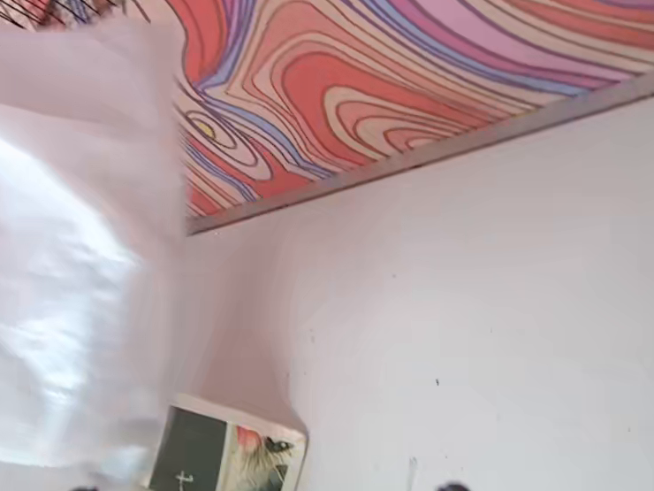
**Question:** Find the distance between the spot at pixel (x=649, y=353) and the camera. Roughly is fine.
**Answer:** The spot at pixel (x=649, y=353) sits about 43 cm away.

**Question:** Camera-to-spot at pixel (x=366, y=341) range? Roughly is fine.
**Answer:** It's 59 cm away.

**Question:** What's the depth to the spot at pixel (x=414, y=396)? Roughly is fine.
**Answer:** It's about 53 cm away.

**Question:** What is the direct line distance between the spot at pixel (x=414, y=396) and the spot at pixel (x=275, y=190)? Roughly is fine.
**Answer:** The distance is about 36 cm.

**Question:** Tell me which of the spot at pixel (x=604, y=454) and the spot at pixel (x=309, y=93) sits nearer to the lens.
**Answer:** That's the spot at pixel (x=604, y=454).

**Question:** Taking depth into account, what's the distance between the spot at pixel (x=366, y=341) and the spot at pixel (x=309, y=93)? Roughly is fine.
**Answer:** Around 24 cm.

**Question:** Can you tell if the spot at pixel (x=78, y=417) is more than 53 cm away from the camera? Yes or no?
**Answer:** no

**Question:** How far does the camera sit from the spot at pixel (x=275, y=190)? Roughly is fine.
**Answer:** Close to 80 cm.

